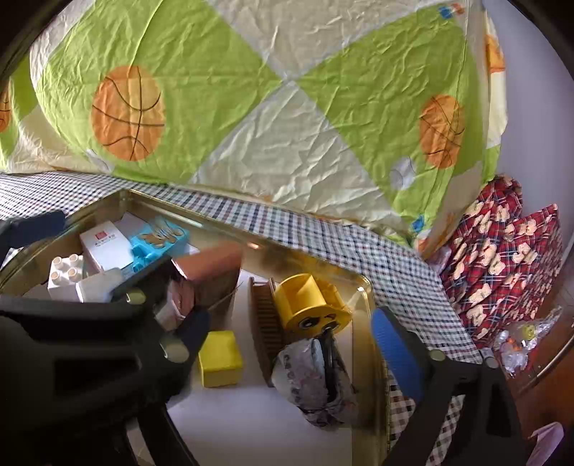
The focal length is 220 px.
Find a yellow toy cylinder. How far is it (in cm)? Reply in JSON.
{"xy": [310, 301], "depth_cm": 15.1}
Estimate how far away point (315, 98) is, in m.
0.270
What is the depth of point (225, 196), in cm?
35.1
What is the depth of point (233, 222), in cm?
30.5
